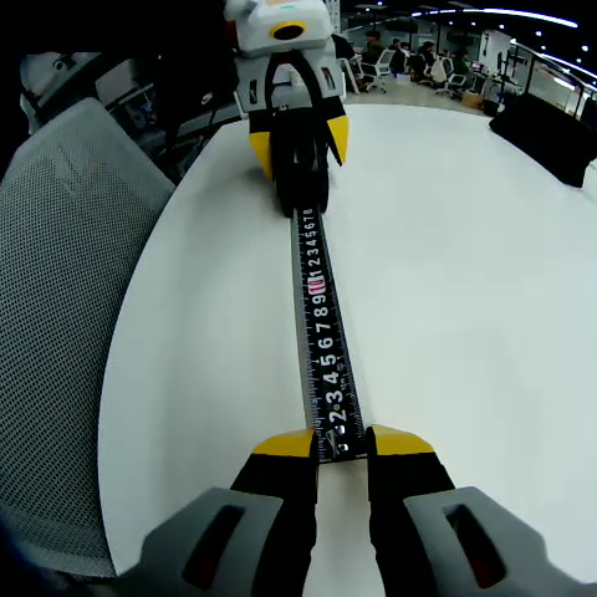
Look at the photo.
### Find the depth of the tape measure at <328, 382>. (Unit: millimeters)
130

### Tell me how wide the tape measure at <328, 382> is. (Unit: millimeters)
25

